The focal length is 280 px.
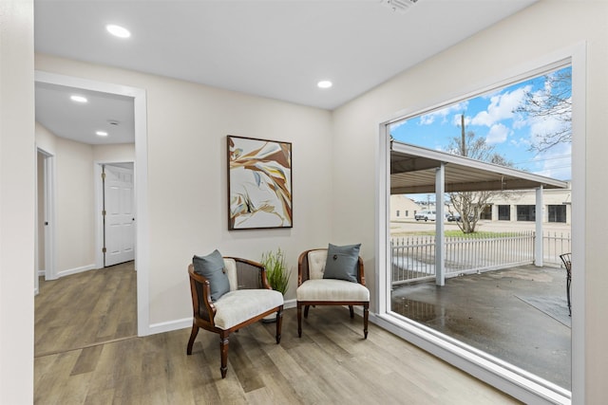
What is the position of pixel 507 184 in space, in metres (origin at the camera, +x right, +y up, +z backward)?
(1.65, 0.15, -2.30)

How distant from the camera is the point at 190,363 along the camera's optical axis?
7.61 feet

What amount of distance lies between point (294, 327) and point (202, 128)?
93.2 inches

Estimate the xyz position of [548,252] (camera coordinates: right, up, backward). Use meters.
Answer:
(1.81, -0.37, -2.10)

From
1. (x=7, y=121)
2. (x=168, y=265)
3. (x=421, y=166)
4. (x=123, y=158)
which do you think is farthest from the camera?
(x=123, y=158)

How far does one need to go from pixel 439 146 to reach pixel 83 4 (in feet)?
10.3

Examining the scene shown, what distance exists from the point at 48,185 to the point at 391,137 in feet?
18.6

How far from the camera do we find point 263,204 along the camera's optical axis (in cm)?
341

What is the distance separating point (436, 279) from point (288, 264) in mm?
1924

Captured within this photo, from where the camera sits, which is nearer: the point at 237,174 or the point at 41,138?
the point at 237,174

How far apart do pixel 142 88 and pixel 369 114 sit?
2381 mm

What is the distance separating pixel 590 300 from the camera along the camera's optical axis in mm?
1598

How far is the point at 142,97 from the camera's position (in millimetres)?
2814

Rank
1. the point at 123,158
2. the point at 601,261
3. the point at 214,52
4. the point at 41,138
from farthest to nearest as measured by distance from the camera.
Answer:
the point at 123,158 > the point at 41,138 > the point at 214,52 > the point at 601,261

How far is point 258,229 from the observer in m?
3.40

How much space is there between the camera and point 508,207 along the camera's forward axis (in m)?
2.36

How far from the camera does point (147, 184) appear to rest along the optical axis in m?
2.82

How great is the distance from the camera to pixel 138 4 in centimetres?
189

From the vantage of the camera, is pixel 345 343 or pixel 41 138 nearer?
pixel 345 343

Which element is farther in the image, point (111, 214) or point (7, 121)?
point (111, 214)

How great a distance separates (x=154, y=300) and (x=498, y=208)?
10.9ft

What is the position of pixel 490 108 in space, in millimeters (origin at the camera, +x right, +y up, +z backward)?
(1527, 769, -2324)

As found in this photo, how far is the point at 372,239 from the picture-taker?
127 inches
